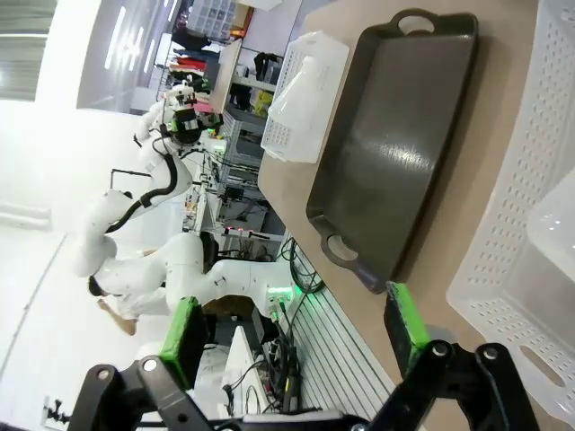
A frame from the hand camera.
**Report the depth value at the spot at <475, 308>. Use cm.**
24.4

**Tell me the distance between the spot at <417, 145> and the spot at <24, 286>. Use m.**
3.828

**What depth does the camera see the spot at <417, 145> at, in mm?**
413

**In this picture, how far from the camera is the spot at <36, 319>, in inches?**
94.6

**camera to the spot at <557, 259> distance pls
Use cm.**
18.7

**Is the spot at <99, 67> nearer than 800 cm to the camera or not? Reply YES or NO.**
YES

